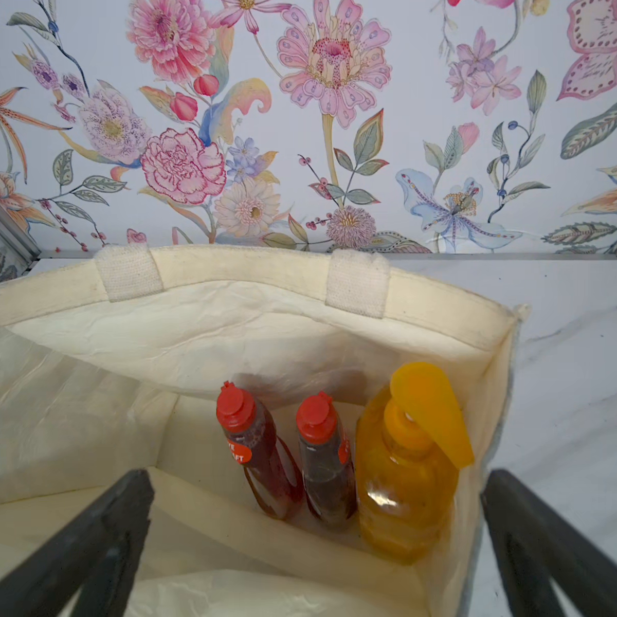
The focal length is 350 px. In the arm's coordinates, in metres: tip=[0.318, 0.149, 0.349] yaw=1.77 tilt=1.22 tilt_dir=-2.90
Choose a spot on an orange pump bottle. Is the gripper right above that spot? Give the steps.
Orange pump bottle: at (406, 480)
Where the gripper would land: (360, 602)
Gap right in the image ≈ 0.041 m
Gap up in the image ≈ 0.048 m
Image right, in the arm's axes = (cos(yaw), sin(yaw)) = (cos(1.77), sin(1.77)) = (-0.198, 0.980)
Image up, in the arm's axes = (-sin(yaw), cos(yaw)) = (-0.980, -0.198)
Move = gap right × image right + gap up × image up = 0.041 × (-0.198, 0.980) + 0.048 × (-0.980, -0.198) = (-0.055, 0.031) m
Goal = tip + move = (0.318, 0.149) + (-0.055, 0.031) = (0.263, 0.180) m
Length of the move = √((-0.055)² + 0.031²) = 0.063 m
Lined up (within 0.02 m)? 0.063 ≥ 0.02, so no
